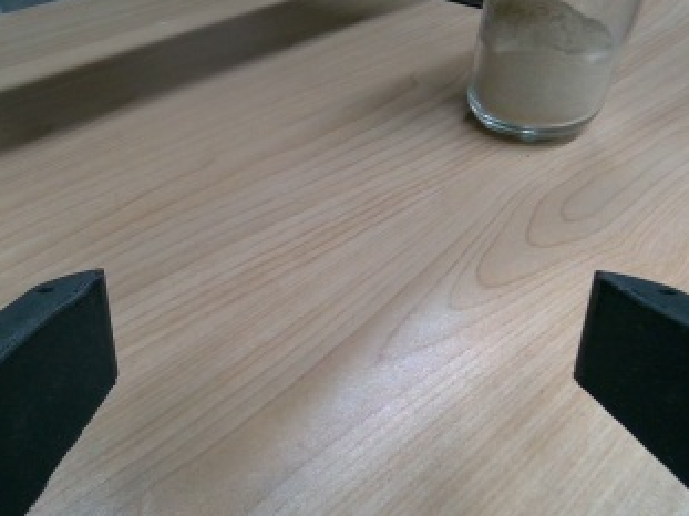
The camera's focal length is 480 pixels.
is the spot at pixel 610,69 behind the spot at pixel 233,293 depth-wise

yes

Relative to the camera, is the spot at pixel 570,147 nearer than the spot at pixel 530,410?

no

What's the camera depth reading for the spot at pixel 335,461, in centimetres? A rough figure will do.

about 15 cm

Work out which of the spot at pixel 364,337 and the spot at pixel 659,87 is closer to the camera.

the spot at pixel 364,337

If you measured straight from the spot at pixel 233,293 to the spot at pixel 659,87 with a ruler, what would you get, in centimetres? A rough figure will do.

about 33 cm

